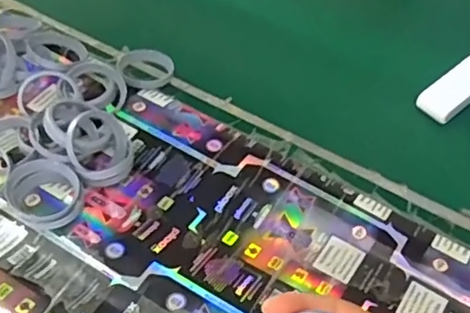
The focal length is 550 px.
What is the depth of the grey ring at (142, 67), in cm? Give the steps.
Endpoints: (116, 66), (174, 66)
Real size ~ 6.4 cm
Apparent size = 174 - 116 = 58 px
Distance = focal length * real size / apparent size = 550 * 6.4 / 58 = 60.7 cm
